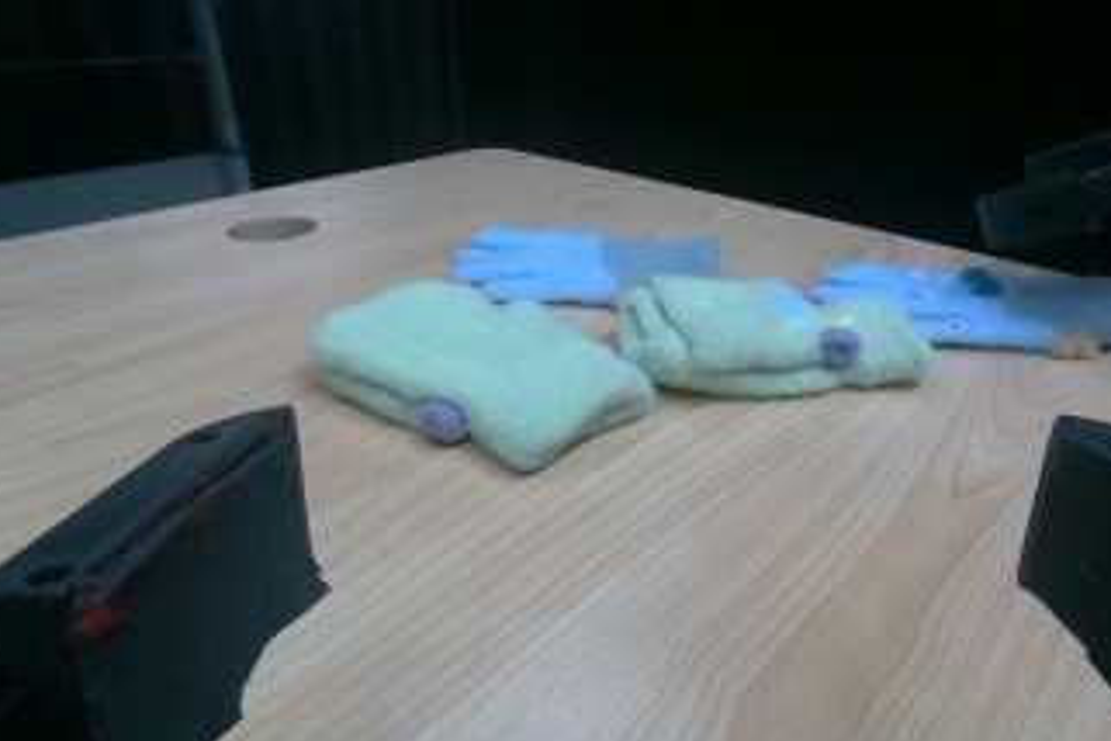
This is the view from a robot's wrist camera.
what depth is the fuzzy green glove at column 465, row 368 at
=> 25.0 centimetres
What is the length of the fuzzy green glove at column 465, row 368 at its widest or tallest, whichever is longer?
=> 11.3 centimetres
